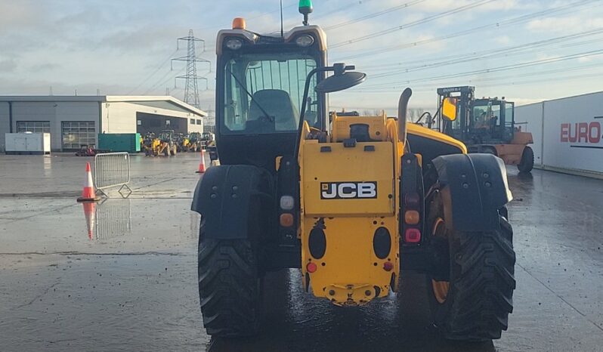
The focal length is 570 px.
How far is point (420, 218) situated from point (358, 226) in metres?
0.48

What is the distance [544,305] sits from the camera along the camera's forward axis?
5.39m

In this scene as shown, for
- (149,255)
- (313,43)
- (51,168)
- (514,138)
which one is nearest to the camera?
(313,43)

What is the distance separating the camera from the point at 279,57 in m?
5.68

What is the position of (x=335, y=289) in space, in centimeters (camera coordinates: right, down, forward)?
(24, 80, 399)

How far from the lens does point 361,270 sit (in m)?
3.98

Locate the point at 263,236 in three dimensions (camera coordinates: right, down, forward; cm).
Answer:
(-31, 49, 454)

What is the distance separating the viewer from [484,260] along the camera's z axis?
13.0 feet

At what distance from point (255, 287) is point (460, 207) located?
1.61 metres

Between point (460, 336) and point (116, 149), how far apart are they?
4415cm

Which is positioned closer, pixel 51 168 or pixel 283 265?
pixel 283 265

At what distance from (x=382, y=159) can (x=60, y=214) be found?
9239 millimetres

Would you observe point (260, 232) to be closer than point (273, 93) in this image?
Yes

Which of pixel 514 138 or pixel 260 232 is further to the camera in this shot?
pixel 514 138

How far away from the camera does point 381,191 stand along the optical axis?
3945 mm

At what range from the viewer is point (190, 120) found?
73.8m

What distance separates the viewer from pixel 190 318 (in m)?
5.08

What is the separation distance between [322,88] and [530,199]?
10938mm

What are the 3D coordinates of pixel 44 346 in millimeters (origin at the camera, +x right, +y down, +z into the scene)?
(-2014, 1334, 4426)

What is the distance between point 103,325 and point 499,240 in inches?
132

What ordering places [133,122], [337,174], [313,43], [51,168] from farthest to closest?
[133,122], [51,168], [313,43], [337,174]

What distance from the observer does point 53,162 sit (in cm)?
3278

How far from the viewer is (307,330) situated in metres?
4.73
